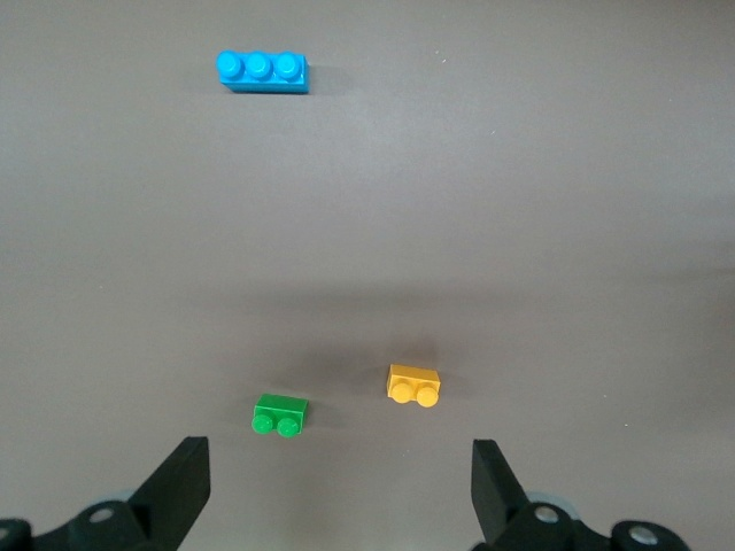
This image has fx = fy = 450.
<question>Is the blue three-stud brick at <250, 71> lost if only the right half of the frame is kept?</question>
<answer>yes</answer>
<question>If the green two-stud brick at <281, 413> stays put and the small orange-yellow two-stud plastic block at <409, 383> is nudged sideways toward it, is the small orange-yellow two-stud plastic block at <409, 383> nudged right or left?</question>
<answer>left</answer>
<question>Imagine arms parked at each side of the frame. Which arm, right or left, would need to stretch less to reach the blue three-stud brick at <250, 71>?</question>
<answer>left</answer>
